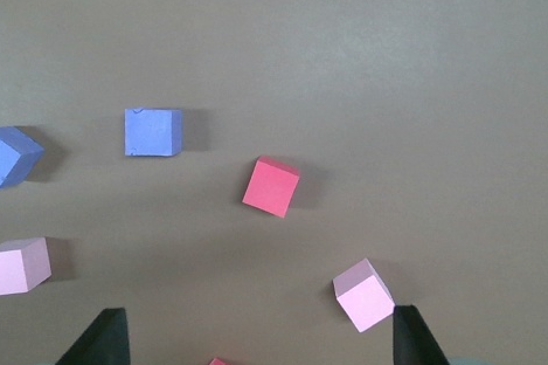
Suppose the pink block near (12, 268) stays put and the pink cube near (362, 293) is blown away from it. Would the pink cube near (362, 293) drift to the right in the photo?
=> Yes.
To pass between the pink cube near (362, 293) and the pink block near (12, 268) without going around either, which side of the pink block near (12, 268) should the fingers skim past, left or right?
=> Right.
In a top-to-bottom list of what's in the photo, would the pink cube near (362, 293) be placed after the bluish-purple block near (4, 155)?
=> Yes.
